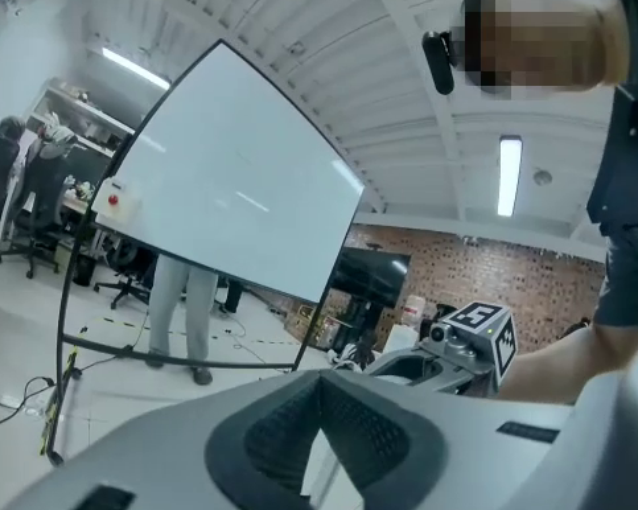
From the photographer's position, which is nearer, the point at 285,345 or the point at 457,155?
the point at 457,155

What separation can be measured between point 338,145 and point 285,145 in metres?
2.678

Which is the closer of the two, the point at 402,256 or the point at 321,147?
the point at 321,147

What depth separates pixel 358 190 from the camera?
165.5 cm

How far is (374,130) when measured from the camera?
2.751 meters

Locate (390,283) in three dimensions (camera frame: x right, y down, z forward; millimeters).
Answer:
(1108, 436, 2961)

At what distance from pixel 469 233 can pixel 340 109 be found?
3.164 meters

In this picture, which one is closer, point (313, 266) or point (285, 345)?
point (313, 266)

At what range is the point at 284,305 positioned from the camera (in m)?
5.305

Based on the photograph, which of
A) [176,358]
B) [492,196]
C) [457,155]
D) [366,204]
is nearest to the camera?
[176,358]

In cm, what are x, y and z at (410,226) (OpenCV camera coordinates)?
(197.5, -63.3, 408.4)

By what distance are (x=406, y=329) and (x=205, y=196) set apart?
130.51 inches

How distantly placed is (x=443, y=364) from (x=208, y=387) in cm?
187.1

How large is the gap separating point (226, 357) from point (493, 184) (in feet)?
15.055

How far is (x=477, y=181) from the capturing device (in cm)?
269.0

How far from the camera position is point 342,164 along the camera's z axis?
4.845 ft

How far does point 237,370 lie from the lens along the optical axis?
70.95 inches

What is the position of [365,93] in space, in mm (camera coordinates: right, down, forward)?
(589, -2125, 2180)

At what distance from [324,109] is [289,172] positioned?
2.325 meters

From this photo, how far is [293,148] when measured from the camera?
3.795ft

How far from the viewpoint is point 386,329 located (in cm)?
366.4

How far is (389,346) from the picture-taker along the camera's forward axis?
3063mm

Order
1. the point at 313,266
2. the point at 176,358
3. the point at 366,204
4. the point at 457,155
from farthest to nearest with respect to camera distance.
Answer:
the point at 366,204
the point at 457,155
the point at 313,266
the point at 176,358
